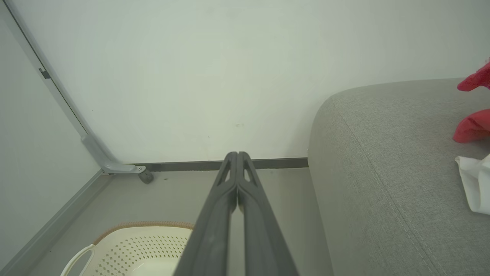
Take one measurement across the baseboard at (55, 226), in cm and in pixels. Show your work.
Physical size ≈ 6.5 cm
Edge pixels: (49, 220), (63, 233)
Size in the image = sqrt((63 - 49)^2 + (233 - 220)^2) = 19 px
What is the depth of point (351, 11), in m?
0.42
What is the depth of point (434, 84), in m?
0.37
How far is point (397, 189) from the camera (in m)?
0.22
